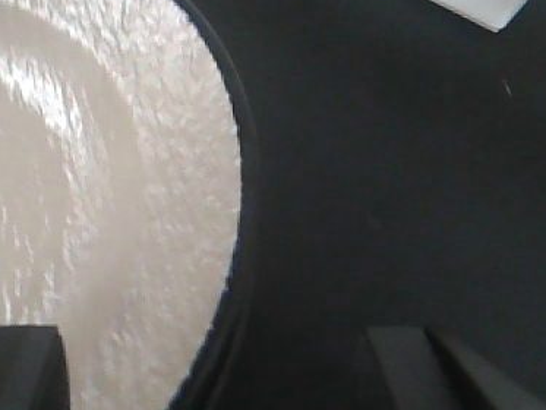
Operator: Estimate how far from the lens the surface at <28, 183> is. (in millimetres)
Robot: Depth: 214 mm.
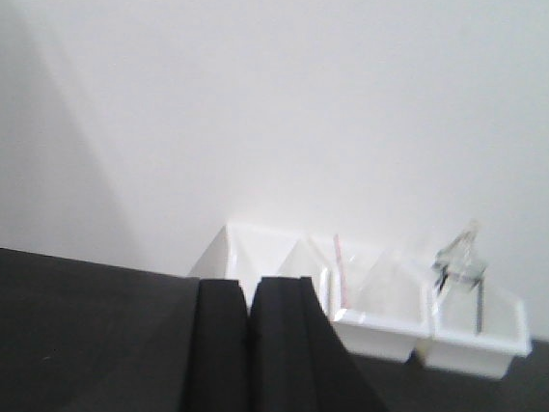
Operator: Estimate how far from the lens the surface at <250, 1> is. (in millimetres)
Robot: Depth: 820 mm.
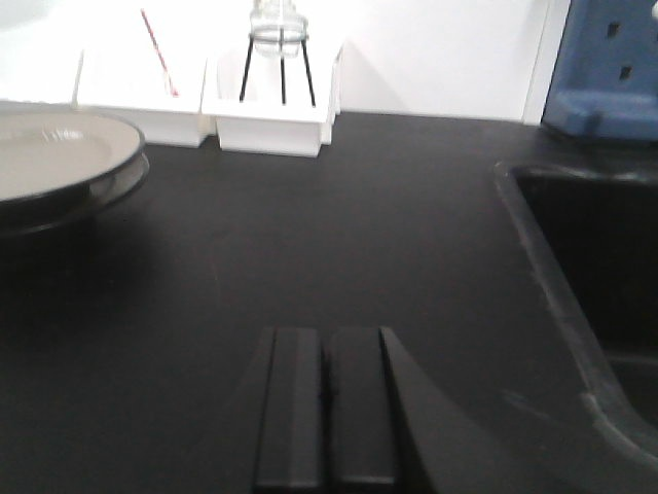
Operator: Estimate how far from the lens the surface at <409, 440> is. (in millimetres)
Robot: Depth: 76 mm.
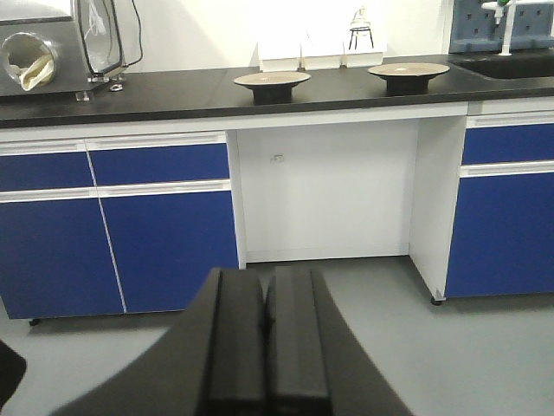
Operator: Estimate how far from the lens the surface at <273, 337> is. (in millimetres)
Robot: Depth: 83 mm.
